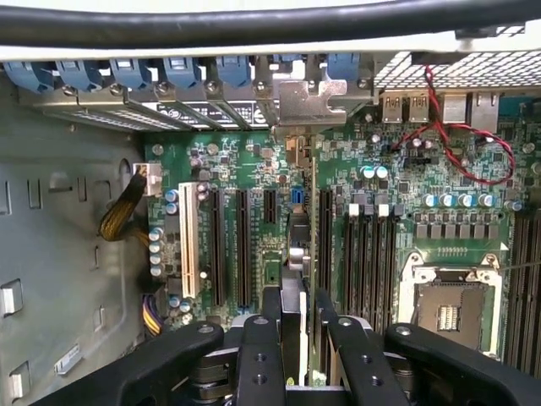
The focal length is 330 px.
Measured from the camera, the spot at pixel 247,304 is 0.25 m away.
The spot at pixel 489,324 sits 0.25 m from the camera.
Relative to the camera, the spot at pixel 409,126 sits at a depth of 0.24 m.
